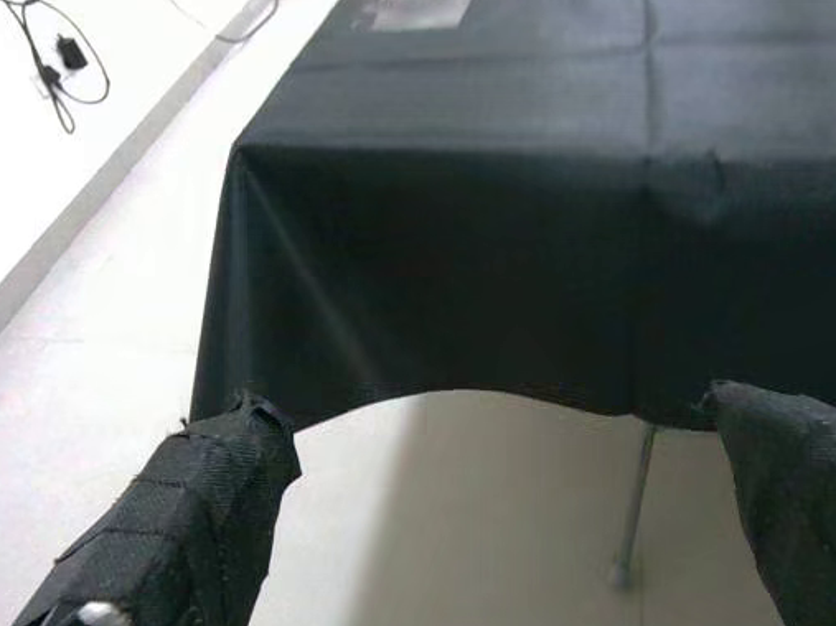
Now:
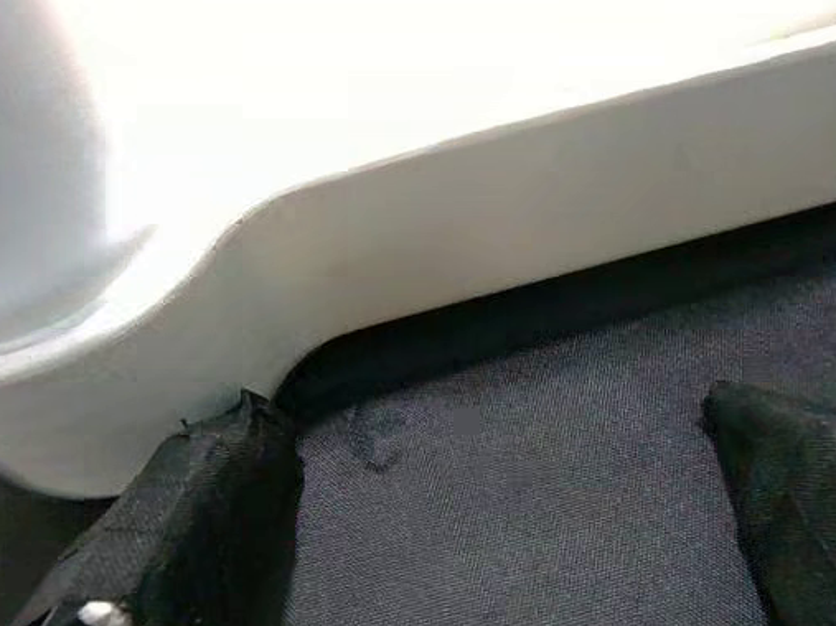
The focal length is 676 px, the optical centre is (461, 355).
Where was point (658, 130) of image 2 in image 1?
out of view
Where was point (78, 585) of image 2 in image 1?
on the gripper
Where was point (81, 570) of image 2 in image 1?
on the gripper
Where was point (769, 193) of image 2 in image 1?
out of view
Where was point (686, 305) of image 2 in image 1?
out of view
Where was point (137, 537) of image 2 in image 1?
on the gripper
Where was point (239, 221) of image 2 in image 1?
out of view
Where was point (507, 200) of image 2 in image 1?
out of view
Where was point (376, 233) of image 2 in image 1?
out of view
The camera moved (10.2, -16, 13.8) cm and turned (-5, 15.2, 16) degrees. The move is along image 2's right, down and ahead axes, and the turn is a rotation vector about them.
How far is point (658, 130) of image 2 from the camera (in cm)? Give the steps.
In image 1: out of view, so can't triangulate
Depth by eye ≈ 9.3 cm
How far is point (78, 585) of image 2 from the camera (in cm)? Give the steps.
In image 1: it moves with the camera, so can't triangulate
Depth by eye ≈ 6.0 cm
